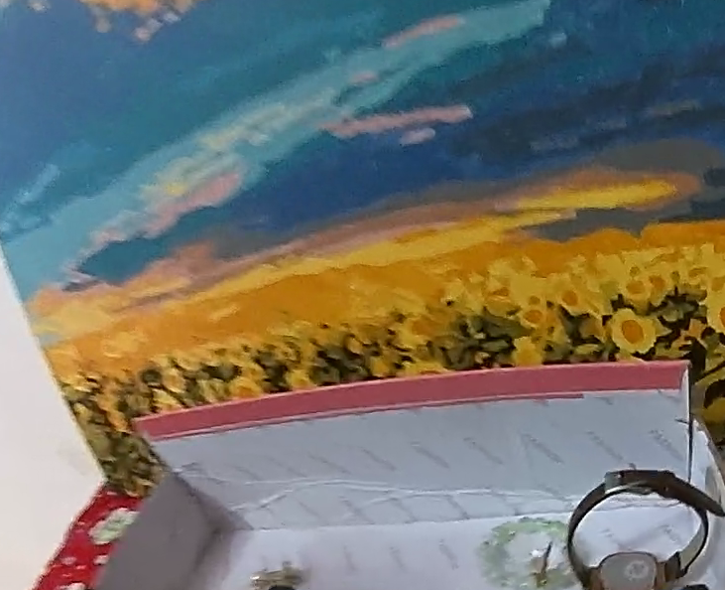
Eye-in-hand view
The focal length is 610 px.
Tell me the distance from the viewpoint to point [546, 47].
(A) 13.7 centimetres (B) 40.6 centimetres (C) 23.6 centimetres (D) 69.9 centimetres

C

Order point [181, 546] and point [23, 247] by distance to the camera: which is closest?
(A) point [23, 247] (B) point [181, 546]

B

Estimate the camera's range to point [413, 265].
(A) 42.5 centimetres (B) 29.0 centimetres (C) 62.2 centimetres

B

